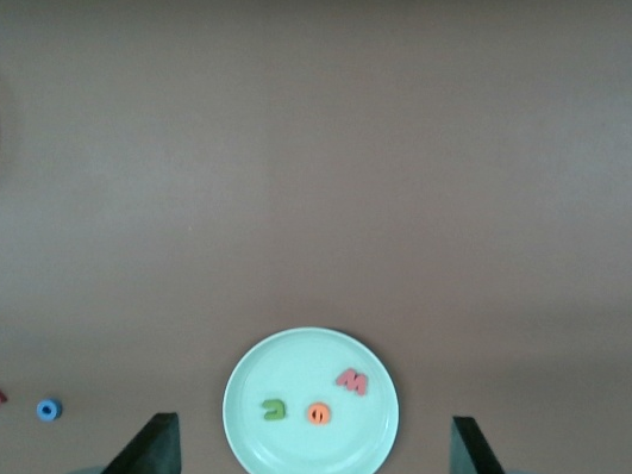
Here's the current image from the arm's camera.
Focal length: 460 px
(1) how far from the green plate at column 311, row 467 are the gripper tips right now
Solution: Approximately 418 mm.
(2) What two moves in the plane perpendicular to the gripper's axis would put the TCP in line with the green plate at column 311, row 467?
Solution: Left: 30 mm, then down: 226 mm.
